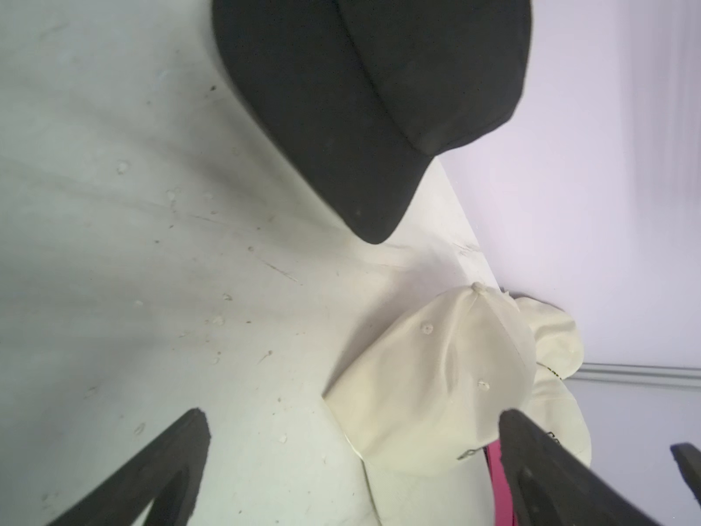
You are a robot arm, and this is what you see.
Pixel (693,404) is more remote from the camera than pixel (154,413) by 18 inches.
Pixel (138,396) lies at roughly 4 inches from the camera.
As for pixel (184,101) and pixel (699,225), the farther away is pixel (699,225).
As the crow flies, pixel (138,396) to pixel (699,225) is 24 inches.
